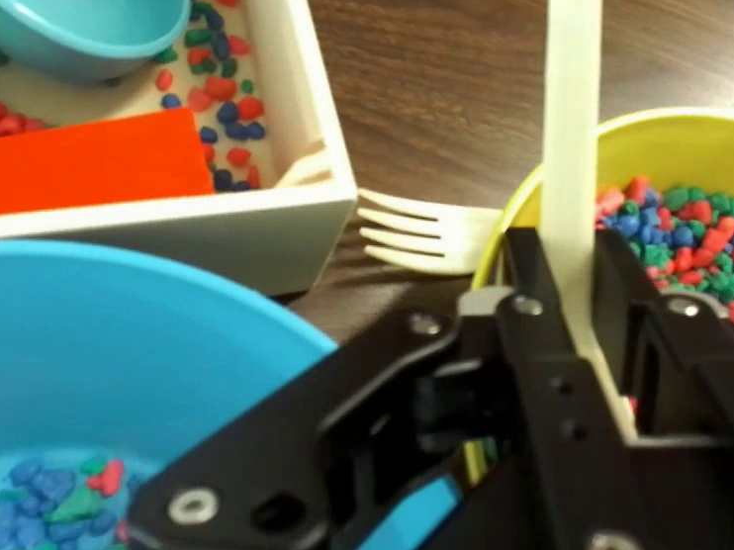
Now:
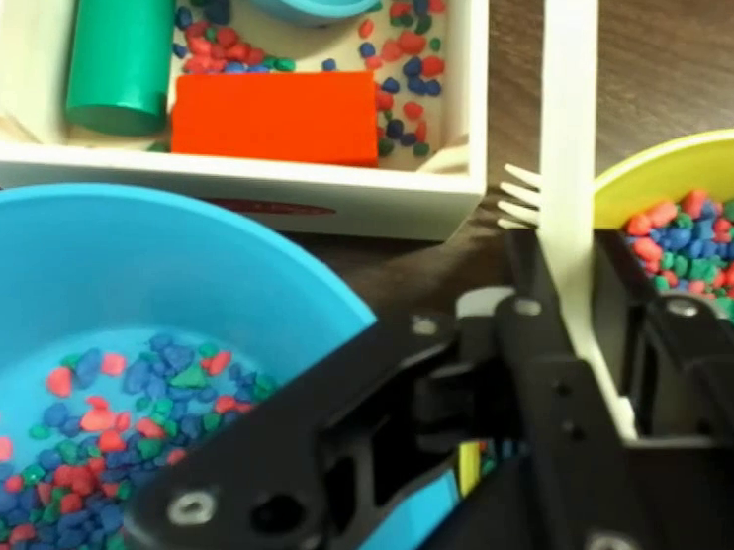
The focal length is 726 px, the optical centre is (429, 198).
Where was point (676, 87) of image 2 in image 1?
[497, 95]
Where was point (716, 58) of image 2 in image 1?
[525, 64]
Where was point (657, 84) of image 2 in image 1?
[479, 95]
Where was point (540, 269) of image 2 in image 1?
on the gripper
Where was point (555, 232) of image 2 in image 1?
moved
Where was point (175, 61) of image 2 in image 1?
out of view
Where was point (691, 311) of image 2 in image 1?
on the gripper
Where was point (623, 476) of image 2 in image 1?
on the gripper
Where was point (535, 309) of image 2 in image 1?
on the gripper
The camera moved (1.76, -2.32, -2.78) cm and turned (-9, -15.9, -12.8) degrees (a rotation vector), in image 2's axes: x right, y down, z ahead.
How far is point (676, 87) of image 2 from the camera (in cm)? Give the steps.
Same point in image 1: (497, 95)
Lens distortion: small
Corrected for the turn = (497, 95) rotated by (9, 15.9, 12.8) degrees = (754, 7)
Shift in y = 7 - 87 = -80 px
Pixels from centre = 7 - 198 = -191 px
Depth = (focal length · move down - pixels from centre · move ahead) / shift = (726 · (-2.32) - (-191) · (-2.78)) / (-80) = (-1684.32 - 530.98) / (-80) = -2215.3 / (-80) = 27.7 cm
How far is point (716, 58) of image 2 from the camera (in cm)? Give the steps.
Same point in image 1: (525, 64)
Lens distortion: small
Corrected for the turn = (525, 64) rotated by (9, 15.9, 12.8) degrees = (798, -23)
Shift in x = 798 - 716 = 82 px
Pixels from centre = 798 - 429 = 369 px
Depth = (focal length · move right - pixels from centre · move ahead) / shift = (726 · 1.76 - 369 · (-2.78)) / 82 = (1277.76 - (-1025.82)) / 82 = 2303.58 / 82 = 28.1 cm
